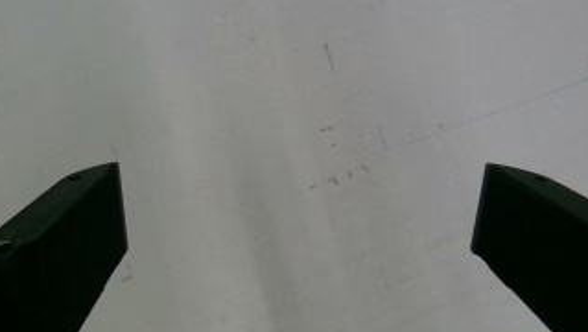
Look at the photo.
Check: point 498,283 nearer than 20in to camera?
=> Yep
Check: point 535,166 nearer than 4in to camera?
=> Nope
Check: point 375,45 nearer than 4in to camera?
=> Nope
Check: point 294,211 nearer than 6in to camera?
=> Nope
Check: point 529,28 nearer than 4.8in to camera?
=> Nope
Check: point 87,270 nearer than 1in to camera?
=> Nope
